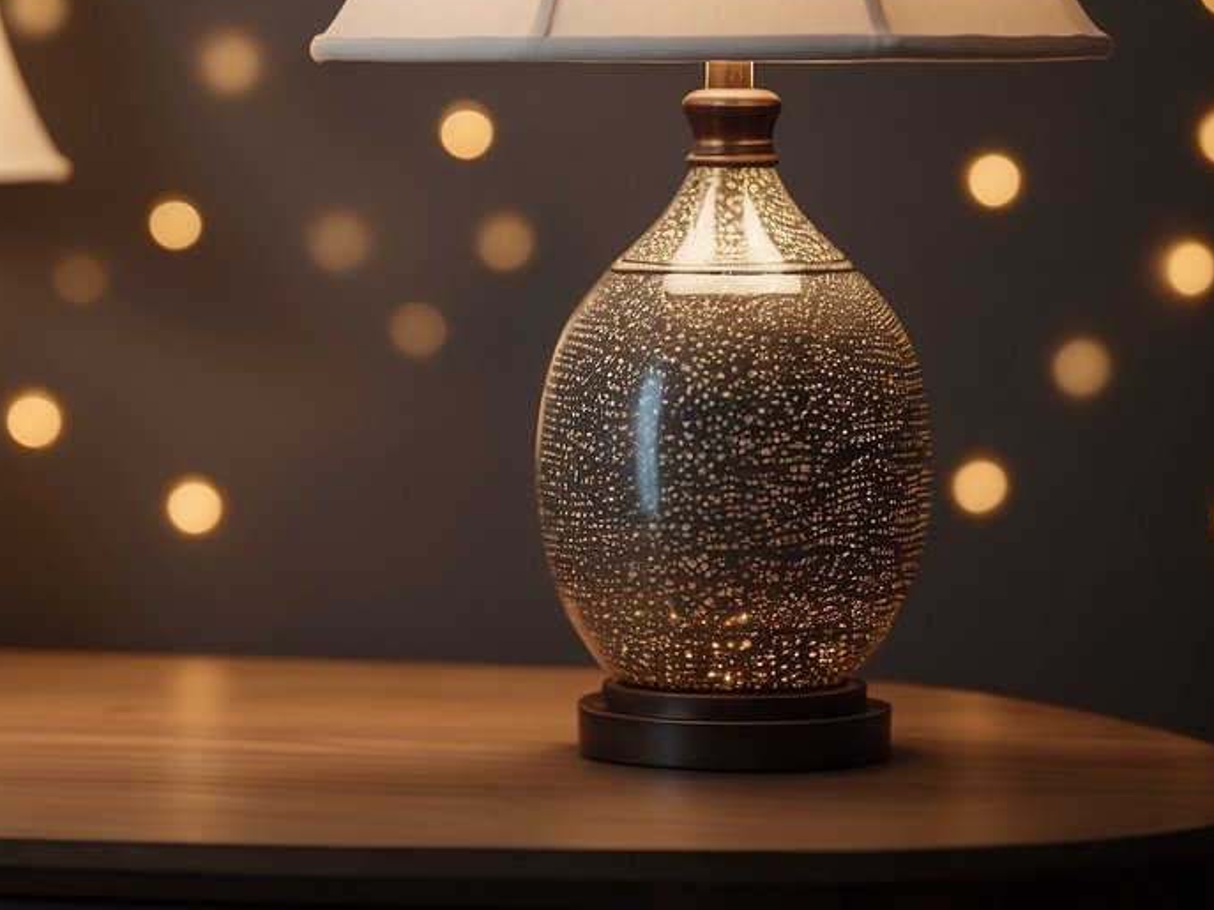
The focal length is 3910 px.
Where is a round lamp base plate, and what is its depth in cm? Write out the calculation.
Pixel: (734, 728)
Opposite edges: (578, 727), (889, 730)
Size in the image = sqrt((889 - 578)**2 + (730 - 727)**2) = 311 px
Real size ~ 14.9 cm
Distance = focal length * real size / size in the image = 3910 * 14.9 / 311 = 187.3 cm
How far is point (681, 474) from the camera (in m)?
1.833
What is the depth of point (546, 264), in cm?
229.7
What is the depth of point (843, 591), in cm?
185.1
